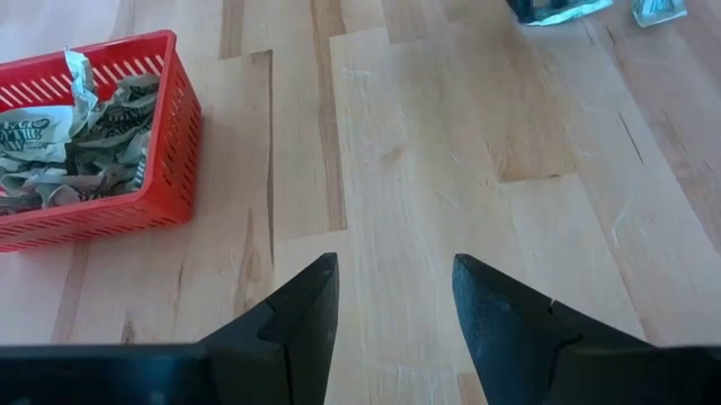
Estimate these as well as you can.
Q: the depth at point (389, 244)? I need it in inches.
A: 7.8 in or so.
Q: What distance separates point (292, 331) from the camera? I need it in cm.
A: It's roughly 6.2 cm from the lens.
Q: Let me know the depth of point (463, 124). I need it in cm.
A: Somewhere near 22.2 cm.
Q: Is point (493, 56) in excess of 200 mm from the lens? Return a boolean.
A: True
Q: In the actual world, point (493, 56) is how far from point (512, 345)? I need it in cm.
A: roughly 21.8 cm
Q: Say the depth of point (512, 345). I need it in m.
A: About 0.072 m.
